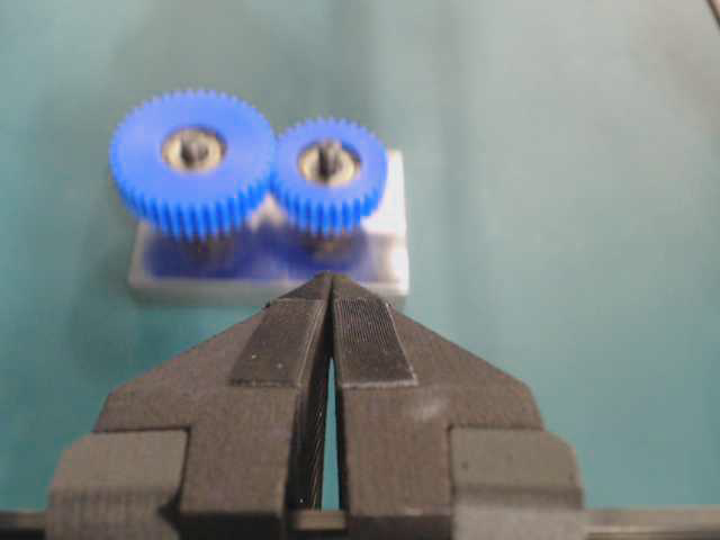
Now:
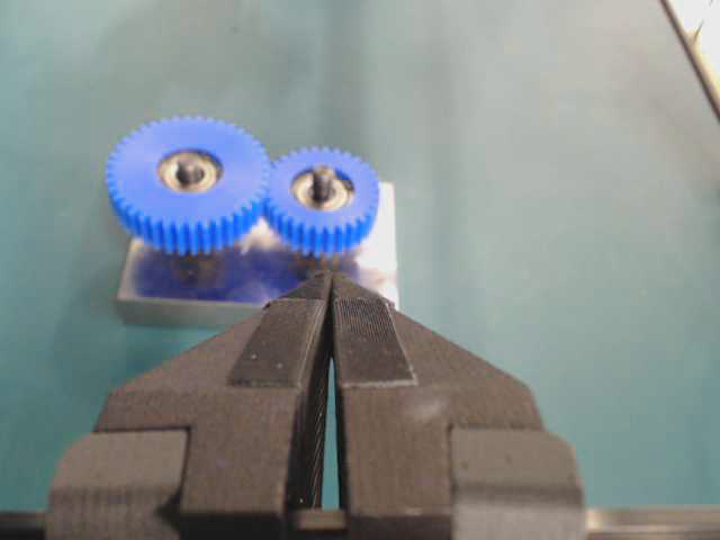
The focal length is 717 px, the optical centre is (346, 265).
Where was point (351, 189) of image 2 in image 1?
[358, 162]
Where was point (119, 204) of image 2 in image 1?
[124, 186]
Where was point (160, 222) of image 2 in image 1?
[165, 204]
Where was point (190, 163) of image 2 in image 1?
[194, 141]
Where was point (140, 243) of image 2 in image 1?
[147, 225]
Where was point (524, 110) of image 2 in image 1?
[535, 72]
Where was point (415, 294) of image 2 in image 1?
[426, 270]
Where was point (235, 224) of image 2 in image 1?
[242, 203]
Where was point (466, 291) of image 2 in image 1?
[478, 261]
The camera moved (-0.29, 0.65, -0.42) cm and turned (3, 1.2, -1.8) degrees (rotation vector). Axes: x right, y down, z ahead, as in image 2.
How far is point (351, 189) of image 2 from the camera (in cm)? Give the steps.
Same point in image 1: (358, 162)
Lens distortion: small
Corrected for the turn = (358, 162) rotated by (-3, -1.2, 1.8) degrees = (346, 200)
Shift in y = 200 − 189 = 11 px
Pixels from centre = 200 − 265 = -65 px
Depth = (focal length × move down − pixels from centre × move ahead) ÷ shift = (717 × 0.65 − (-65) × (-0.42)) ÷ 11 = (466.05 − 27.3) ÷ 11 = 438.75 ÷ 11 = 39.9 cm
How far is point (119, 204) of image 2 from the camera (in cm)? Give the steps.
Same point in image 1: (124, 186)
Lens distortion: small
Corrected for the turn = (124, 186) rotated by (-3, -1.2, 1.8) degrees = (111, 216)
Shift in y = 216 − 204 = 12 px
Pixels from centre = 216 − 265 = -49 px
Depth = (focal length × move down − pixels from centre × move ahead) ÷ shift = (717 × 0.65 − (-49) × (-0.42)) ÷ 12 = (466.05 − 20.58) ÷ 12 = 445.47 ÷ 12 = 37.1 cm
